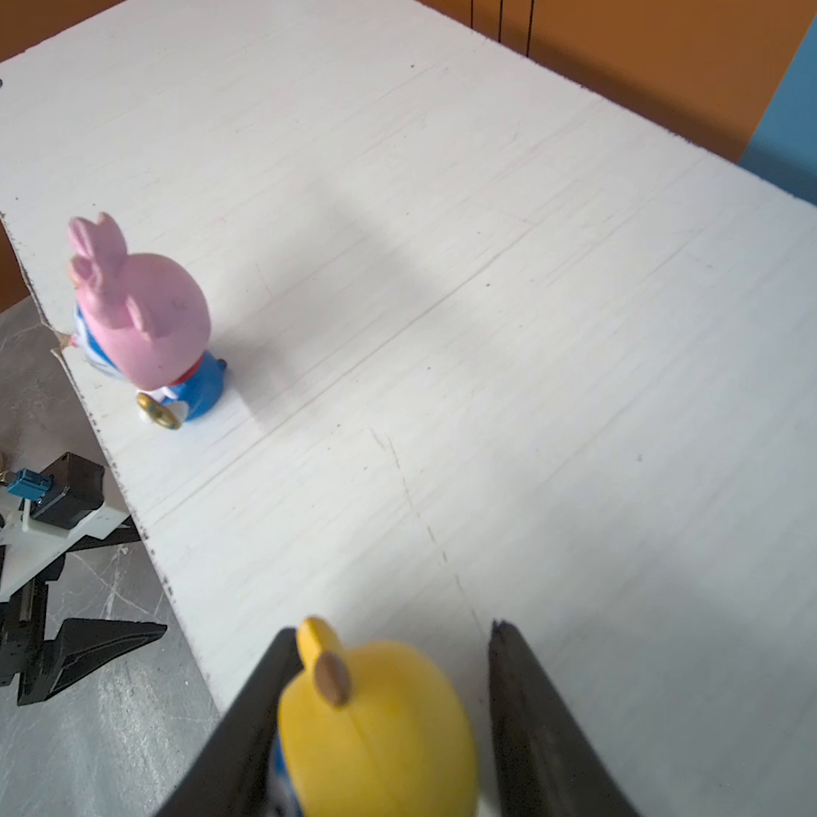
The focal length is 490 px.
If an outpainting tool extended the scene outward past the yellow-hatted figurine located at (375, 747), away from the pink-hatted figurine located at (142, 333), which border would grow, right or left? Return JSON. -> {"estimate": "right"}
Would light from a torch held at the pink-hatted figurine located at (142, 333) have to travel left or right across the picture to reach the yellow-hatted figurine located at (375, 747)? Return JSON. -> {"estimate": "right"}
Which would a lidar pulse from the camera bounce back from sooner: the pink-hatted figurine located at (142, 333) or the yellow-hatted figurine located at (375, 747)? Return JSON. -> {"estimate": "the yellow-hatted figurine"}
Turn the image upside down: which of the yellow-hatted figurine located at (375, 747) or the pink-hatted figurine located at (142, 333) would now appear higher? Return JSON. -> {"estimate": "the yellow-hatted figurine"}
